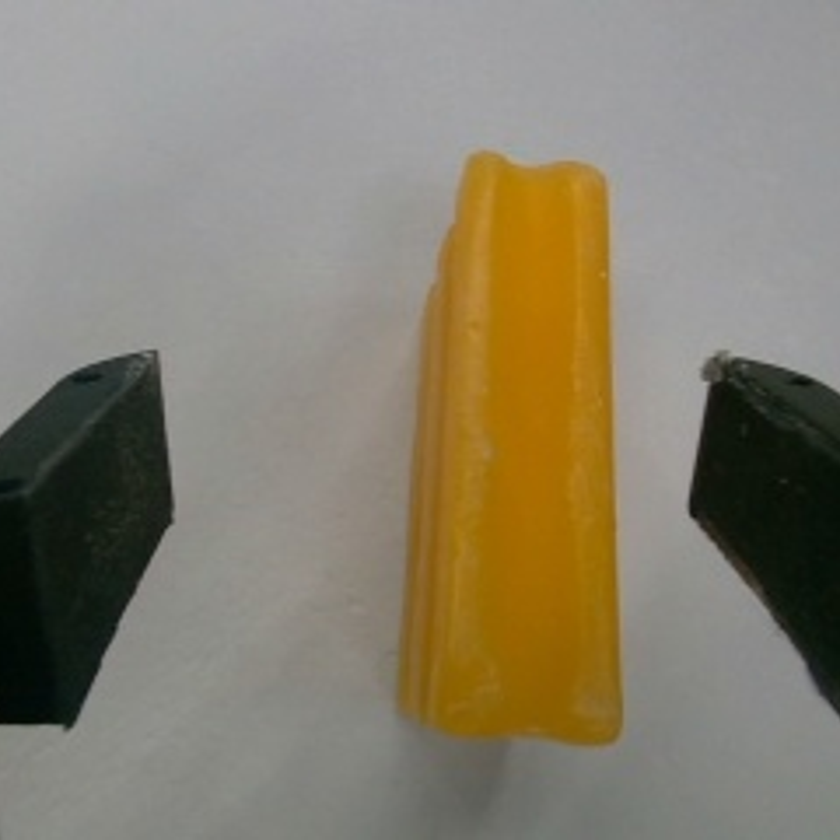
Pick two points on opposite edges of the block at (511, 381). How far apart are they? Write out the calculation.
Physical size ≈ 10.5 cm
Edges: (511, 162), (511, 736)
Apparent size = 736 − 162 = 574 px
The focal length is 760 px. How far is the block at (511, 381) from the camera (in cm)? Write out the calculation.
Distance from the camera = focal length × physical size / apparent size = 760 × 10.5 / 574 = 13.9 cm
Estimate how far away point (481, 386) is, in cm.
13.3
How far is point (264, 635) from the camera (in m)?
0.183
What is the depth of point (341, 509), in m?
0.194
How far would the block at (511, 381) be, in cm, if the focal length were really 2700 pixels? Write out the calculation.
Distance from the camera = focal length × physical size / apparent size = 2700 × 10.5 / 574 = 49.4 cm
